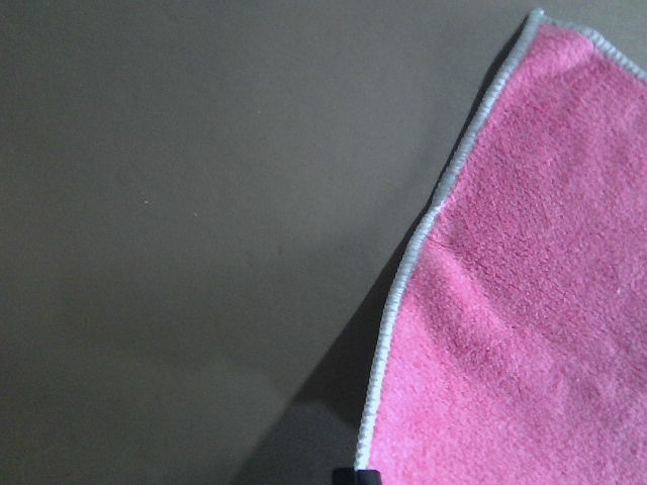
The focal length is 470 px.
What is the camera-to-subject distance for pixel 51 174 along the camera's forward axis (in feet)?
0.626

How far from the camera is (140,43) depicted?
0.198 meters

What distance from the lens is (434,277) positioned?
20.5cm

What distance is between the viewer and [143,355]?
0.193 m

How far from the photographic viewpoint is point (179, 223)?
197 mm

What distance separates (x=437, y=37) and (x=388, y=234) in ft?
0.307

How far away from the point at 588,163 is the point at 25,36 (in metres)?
0.252

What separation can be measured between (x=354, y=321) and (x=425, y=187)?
6.8cm

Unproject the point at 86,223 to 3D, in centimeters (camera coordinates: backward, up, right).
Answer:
(-19.2, 0.9, -9.7)

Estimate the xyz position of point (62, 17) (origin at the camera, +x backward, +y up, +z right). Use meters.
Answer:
(-0.194, 0.094, -0.109)

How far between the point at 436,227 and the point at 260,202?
0.256 feet

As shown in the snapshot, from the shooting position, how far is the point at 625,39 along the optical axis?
22.8 cm

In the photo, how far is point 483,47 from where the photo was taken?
21.8 centimetres

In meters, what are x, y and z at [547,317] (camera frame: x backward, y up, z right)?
(-0.211, -0.033, 0.100)

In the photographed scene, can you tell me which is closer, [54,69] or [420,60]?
[54,69]

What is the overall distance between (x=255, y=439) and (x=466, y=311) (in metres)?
0.105

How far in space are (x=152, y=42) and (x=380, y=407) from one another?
18.2 centimetres

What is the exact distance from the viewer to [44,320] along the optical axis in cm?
18.8

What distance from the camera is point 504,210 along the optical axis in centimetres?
21.2

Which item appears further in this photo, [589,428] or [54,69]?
[589,428]
